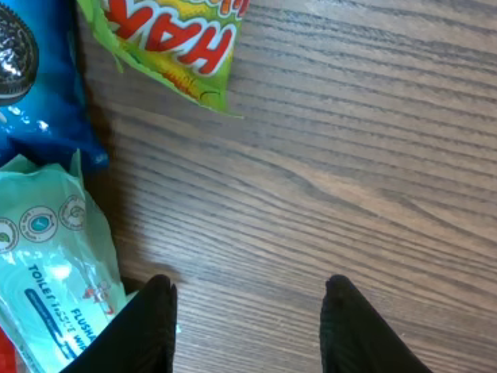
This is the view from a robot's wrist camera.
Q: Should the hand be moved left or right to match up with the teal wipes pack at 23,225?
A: left
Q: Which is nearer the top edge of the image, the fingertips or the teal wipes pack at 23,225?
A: the teal wipes pack at 23,225
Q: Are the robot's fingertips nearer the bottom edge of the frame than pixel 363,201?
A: yes
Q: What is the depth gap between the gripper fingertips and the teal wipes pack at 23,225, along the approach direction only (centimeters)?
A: 7.0
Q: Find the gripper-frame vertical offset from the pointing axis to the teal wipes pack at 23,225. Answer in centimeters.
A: down: 3.3
